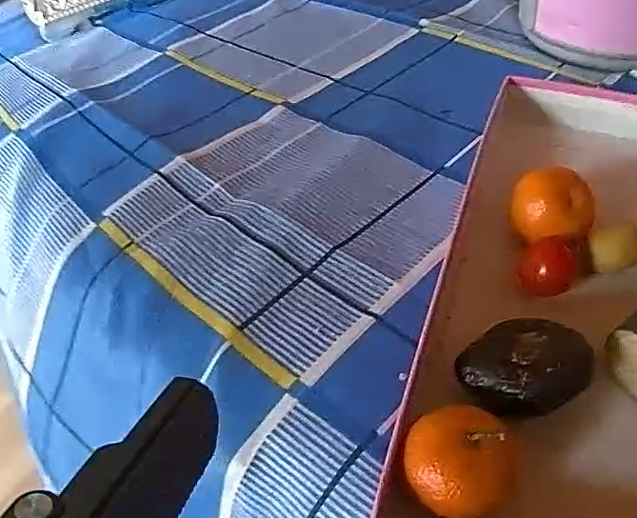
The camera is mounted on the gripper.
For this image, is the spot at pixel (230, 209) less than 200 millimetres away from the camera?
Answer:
nope
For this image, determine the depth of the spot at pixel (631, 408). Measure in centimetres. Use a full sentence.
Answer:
The z-distance from the camera to the spot at pixel (631, 408) is 20.0 centimetres.
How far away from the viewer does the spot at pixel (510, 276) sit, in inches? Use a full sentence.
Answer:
Looking through the camera, the spot at pixel (510, 276) is about 10.1 inches away.
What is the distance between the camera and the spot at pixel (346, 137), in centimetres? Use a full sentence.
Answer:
The spot at pixel (346, 137) sits 36.1 centimetres from the camera.
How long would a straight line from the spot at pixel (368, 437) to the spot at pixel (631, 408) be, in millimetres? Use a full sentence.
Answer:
The distance separating the spot at pixel (368, 437) and the spot at pixel (631, 408) is roughly 103 millimetres.
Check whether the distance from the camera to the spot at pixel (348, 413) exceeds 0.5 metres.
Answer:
nope
